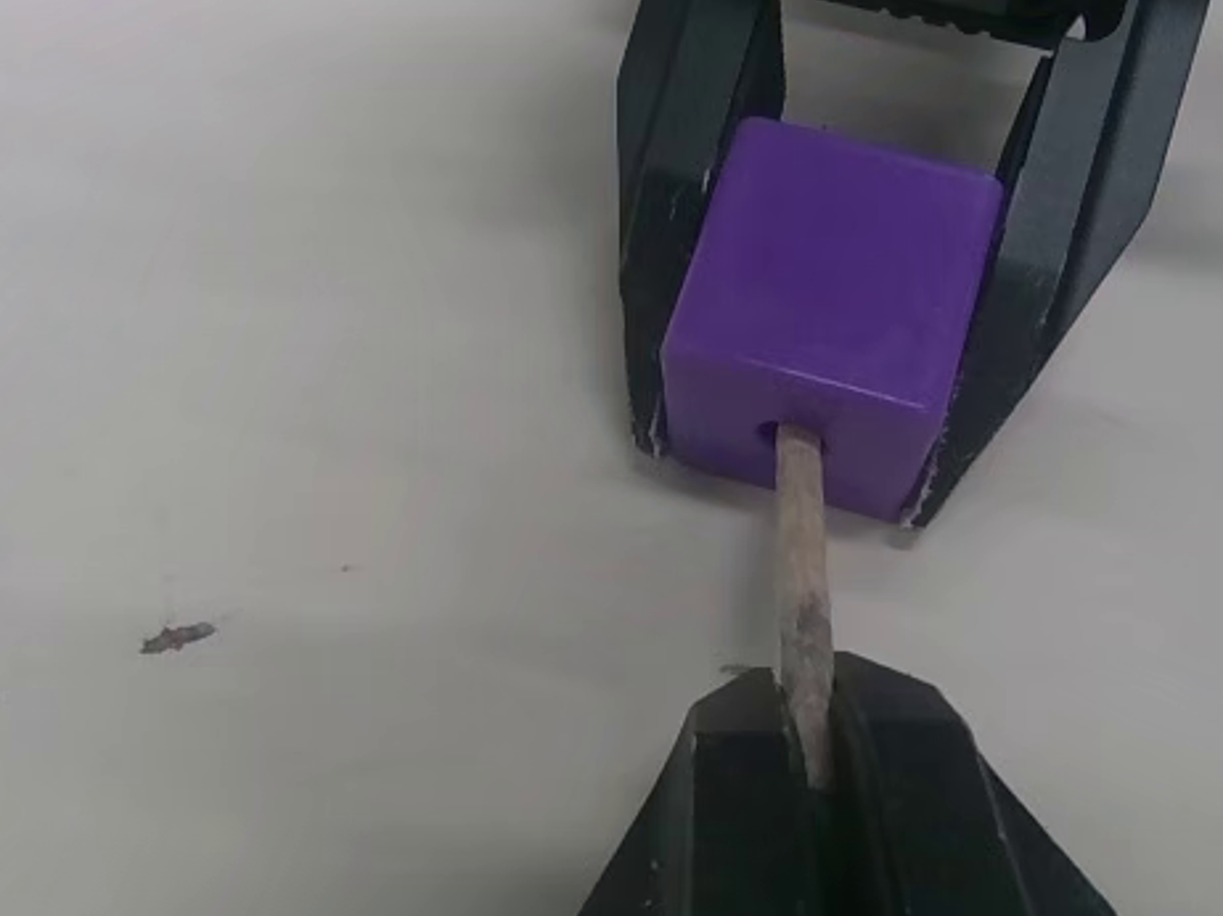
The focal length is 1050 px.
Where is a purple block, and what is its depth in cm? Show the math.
Pixel: (835, 271)
Edges: (687, 279), (960, 353)
Size in the image = sqrt((960 - 687)^2 + (353 - 279)^2) = 283 px
True size: about 2.9 cm
Depth = focal length * true size / size in the image = 1050 * 2.9 / 283 = 10.8 cm
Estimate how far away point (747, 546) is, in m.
0.121
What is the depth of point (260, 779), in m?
0.107
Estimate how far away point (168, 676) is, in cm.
11.2
